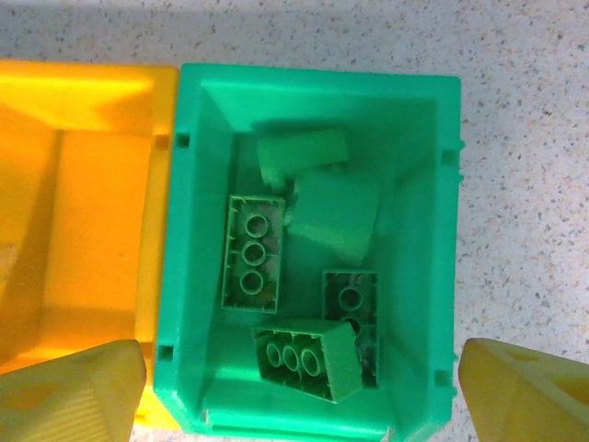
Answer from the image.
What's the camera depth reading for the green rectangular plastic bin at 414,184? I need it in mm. 174 millimeters
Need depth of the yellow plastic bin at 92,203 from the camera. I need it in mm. 233 millimeters
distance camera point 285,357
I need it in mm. 186 millimeters
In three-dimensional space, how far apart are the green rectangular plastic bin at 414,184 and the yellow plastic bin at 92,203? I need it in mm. 199 millimeters
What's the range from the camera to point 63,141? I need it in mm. 237 millimeters
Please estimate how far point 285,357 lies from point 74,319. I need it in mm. 144 millimeters
